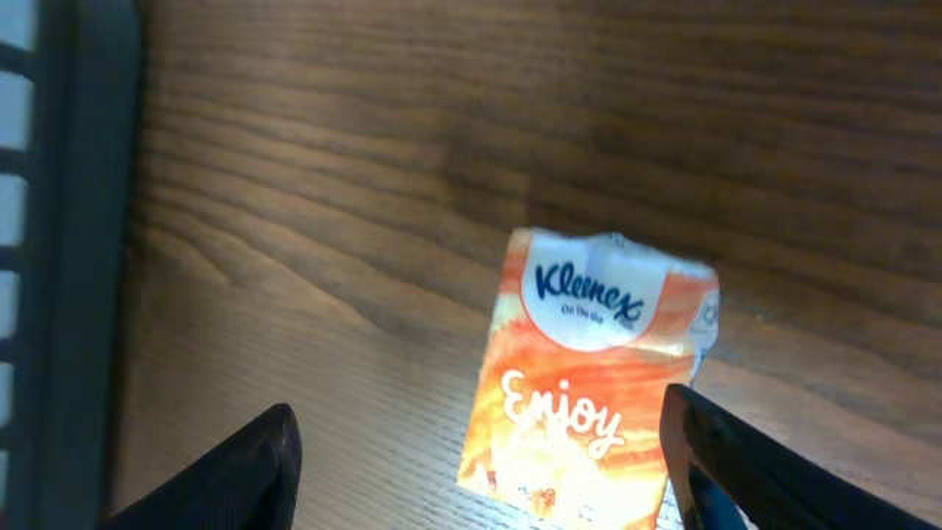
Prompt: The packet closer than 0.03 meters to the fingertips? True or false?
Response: false

